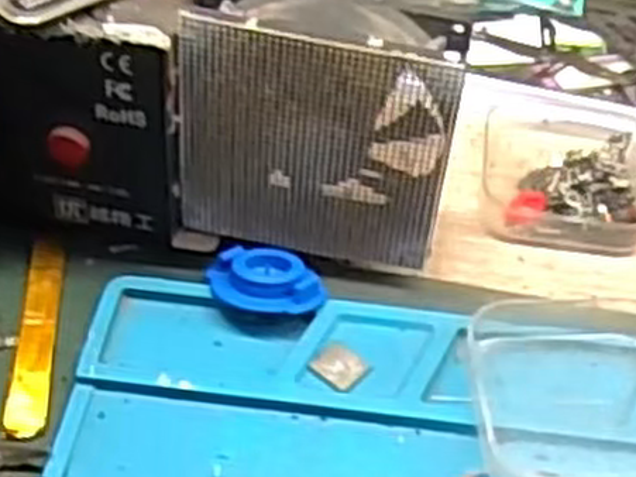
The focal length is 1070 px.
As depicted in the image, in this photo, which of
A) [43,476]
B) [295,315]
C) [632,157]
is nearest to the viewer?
[43,476]

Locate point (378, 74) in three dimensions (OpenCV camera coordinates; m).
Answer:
(0.017, -0.045, 0.295)

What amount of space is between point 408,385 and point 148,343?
7.8 cm

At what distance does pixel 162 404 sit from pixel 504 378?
0.100m

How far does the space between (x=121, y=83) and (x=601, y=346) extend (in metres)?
0.162

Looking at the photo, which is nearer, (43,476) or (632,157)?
(43,476)

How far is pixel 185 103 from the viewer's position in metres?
0.313

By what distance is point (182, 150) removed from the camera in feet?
1.075

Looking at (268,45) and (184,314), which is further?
(184,314)

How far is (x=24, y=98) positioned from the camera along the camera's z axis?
31.0cm

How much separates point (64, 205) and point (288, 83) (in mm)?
88

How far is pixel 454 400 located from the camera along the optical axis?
0.315m

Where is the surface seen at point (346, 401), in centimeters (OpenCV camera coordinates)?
(0.8, 4.7, 31.2)

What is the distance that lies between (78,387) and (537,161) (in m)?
0.189

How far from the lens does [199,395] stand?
0.311 meters

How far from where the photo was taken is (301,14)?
29.8 centimetres

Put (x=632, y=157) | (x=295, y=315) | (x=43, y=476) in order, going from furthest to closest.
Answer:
(x=632, y=157), (x=295, y=315), (x=43, y=476)

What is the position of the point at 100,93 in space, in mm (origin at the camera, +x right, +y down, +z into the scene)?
(-61, -41, 305)

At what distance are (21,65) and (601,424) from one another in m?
0.193

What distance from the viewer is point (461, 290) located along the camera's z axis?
353 mm

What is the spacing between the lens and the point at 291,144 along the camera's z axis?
0.320 m

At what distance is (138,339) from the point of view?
0.325m

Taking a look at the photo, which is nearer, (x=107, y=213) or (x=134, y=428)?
(x=134, y=428)
